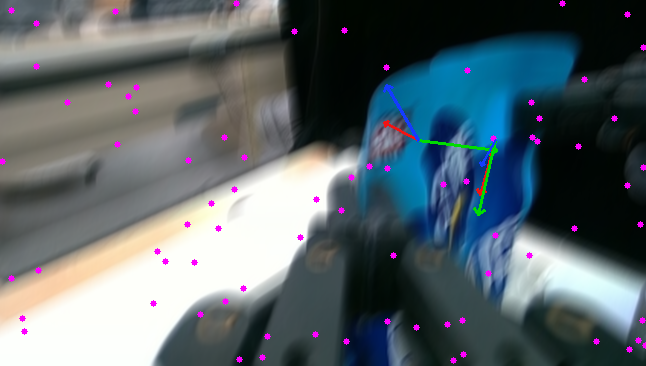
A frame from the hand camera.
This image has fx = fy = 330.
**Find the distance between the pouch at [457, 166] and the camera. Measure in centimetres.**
Approximately 16.1cm.

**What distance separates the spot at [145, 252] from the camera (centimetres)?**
Its depth is about 47.9cm.

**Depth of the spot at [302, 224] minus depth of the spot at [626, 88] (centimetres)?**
Around 33.1cm deeper.

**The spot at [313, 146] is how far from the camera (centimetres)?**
Roughly 163.3cm.

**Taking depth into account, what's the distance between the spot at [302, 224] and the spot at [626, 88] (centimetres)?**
They're about 40.2cm apart.

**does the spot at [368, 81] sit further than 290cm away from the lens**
Nope.

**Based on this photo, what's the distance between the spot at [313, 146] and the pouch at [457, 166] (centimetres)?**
I'd say 148.6cm.

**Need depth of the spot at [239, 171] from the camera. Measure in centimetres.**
175.3cm.

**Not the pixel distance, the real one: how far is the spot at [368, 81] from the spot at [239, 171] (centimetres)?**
My estimate is 79.9cm.

